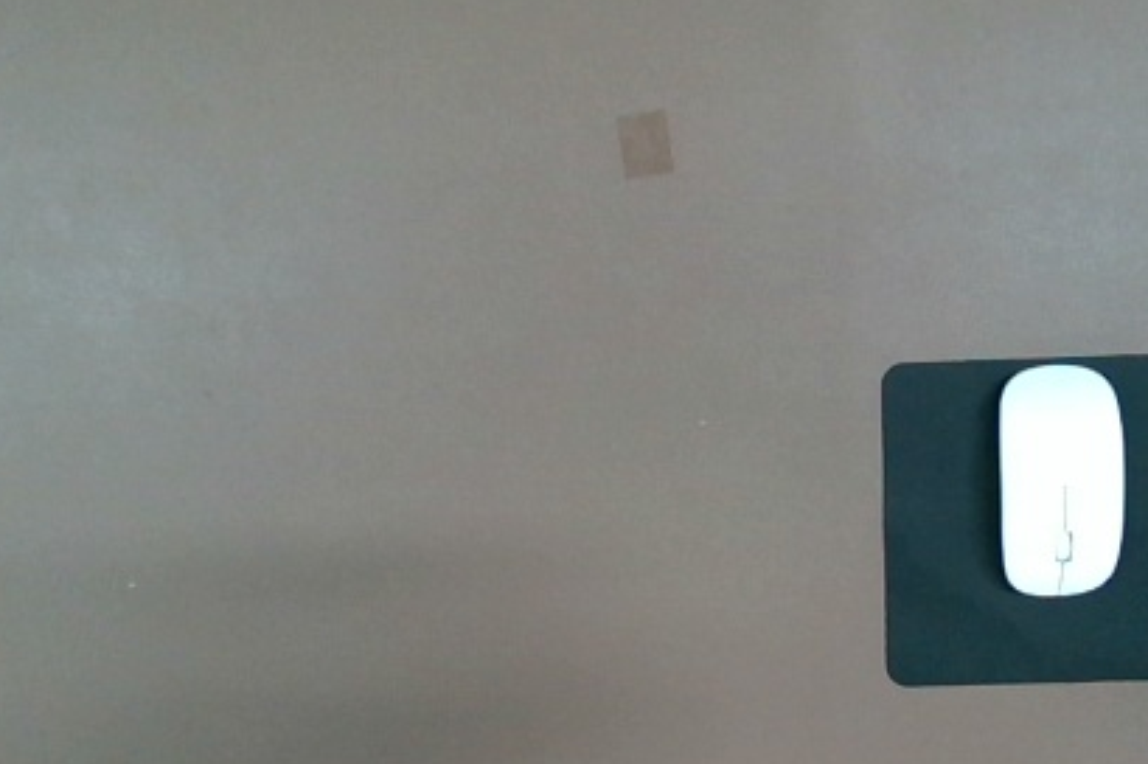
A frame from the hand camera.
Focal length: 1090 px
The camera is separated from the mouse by 52.7 centimetres.
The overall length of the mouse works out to 11.3 centimetres.
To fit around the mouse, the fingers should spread 6.0 centimetres.
